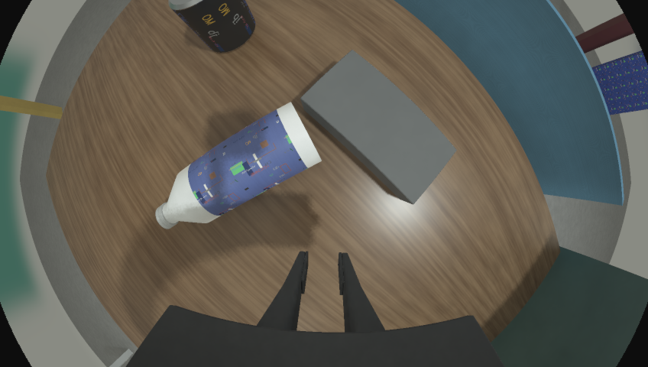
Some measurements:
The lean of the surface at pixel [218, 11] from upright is 0 degrees.
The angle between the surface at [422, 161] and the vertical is 90 degrees.
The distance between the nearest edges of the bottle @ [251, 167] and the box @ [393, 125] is 0.9cm.
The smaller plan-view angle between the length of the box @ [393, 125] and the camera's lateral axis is 43 degrees.
